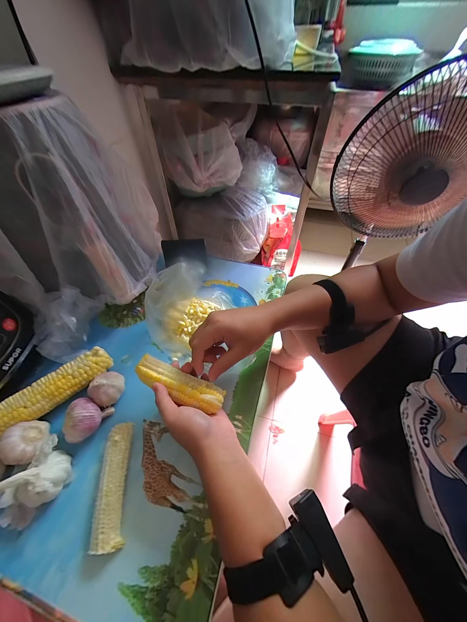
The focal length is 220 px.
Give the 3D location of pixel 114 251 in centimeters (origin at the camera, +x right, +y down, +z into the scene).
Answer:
(-21.3, -10.6, 39.3)

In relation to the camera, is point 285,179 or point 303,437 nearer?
point 303,437

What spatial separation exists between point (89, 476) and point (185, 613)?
0.182 m

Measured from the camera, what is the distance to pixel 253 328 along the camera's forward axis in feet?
0.984

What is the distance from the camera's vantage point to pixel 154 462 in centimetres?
30.1

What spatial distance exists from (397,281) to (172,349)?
15.65 inches

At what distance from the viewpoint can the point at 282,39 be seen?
0.430 meters

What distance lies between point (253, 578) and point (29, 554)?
266 mm

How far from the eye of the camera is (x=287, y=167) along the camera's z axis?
4.239ft

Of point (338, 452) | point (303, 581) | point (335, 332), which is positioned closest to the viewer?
point (303, 581)

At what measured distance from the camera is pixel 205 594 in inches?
9.07

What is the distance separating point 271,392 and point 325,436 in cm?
22.4

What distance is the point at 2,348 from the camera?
320 millimetres

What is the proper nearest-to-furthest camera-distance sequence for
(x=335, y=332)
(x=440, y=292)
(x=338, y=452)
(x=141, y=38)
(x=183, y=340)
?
1. (x=440, y=292)
2. (x=335, y=332)
3. (x=183, y=340)
4. (x=141, y=38)
5. (x=338, y=452)

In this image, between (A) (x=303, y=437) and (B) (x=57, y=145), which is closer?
(B) (x=57, y=145)

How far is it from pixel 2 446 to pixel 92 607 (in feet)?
0.663

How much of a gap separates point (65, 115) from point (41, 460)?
0.463 metres

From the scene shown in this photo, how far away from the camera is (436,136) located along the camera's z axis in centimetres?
41.2

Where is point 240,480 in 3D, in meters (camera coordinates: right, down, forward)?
(0.007, 0.179, 0.232)

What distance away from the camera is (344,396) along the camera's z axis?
430 mm

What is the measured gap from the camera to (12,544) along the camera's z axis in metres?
0.257

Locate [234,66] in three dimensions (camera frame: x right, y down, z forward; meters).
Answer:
(0.002, -0.506, 0.452)
